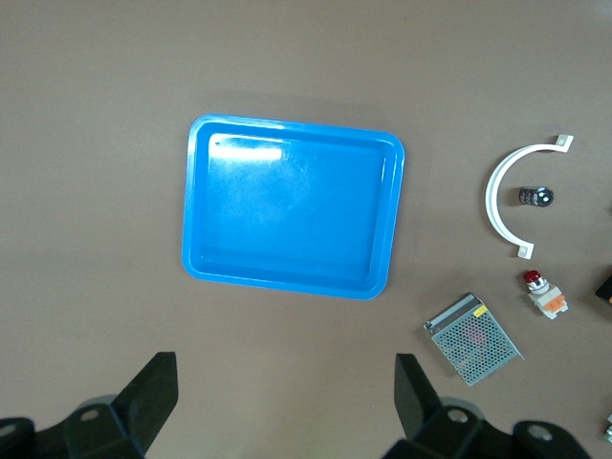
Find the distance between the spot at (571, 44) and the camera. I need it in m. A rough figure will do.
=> Approx. 0.56 m
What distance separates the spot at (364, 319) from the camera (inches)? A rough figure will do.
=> Approx. 25 in
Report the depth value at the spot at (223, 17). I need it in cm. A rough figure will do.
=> Approx. 57 cm
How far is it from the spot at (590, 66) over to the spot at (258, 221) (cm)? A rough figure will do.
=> Approx. 56 cm
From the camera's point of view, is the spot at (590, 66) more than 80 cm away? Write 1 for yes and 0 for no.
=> 0
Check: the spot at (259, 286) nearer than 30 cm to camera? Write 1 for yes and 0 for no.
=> 0
